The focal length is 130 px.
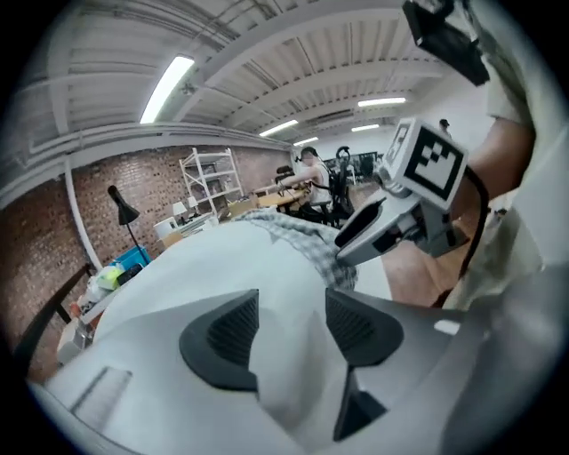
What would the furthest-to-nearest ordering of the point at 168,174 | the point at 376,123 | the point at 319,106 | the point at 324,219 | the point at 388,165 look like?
the point at 376,123
the point at 319,106
the point at 168,174
the point at 324,219
the point at 388,165

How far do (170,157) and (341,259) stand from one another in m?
3.441

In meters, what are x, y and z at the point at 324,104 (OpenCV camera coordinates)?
(1.123, -3.686, 3.239)

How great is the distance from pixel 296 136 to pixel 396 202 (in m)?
6.115

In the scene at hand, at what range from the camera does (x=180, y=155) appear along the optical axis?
225.7 centimetres

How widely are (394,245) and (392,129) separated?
7.341 m

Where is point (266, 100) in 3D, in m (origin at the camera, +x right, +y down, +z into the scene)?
(-0.499, -2.834, 2.420)

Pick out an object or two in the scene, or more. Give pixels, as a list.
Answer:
- pillowcase [298, 233]

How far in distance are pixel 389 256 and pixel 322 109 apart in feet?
14.414

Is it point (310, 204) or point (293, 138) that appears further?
point (293, 138)

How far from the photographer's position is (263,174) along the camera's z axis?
4.960 meters

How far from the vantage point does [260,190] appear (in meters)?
4.230

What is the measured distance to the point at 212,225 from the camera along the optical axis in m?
0.979

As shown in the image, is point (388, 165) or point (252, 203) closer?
point (388, 165)

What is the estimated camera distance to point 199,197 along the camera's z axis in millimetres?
2691

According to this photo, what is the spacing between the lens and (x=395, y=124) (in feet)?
13.522

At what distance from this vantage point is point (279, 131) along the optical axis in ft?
15.259

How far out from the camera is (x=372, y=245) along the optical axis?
5.34 inches
